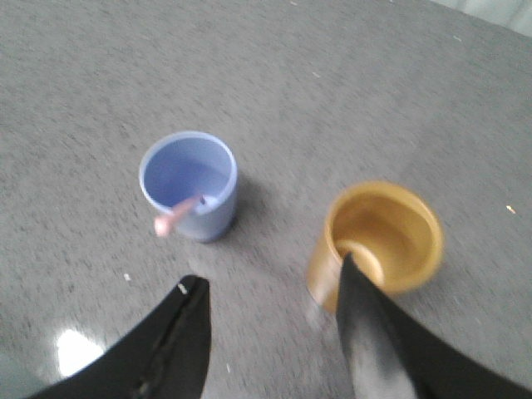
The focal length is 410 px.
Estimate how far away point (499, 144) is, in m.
0.475
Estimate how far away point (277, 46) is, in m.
0.539
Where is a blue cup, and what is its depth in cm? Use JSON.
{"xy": [189, 164], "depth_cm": 37.9}
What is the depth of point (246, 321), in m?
0.386
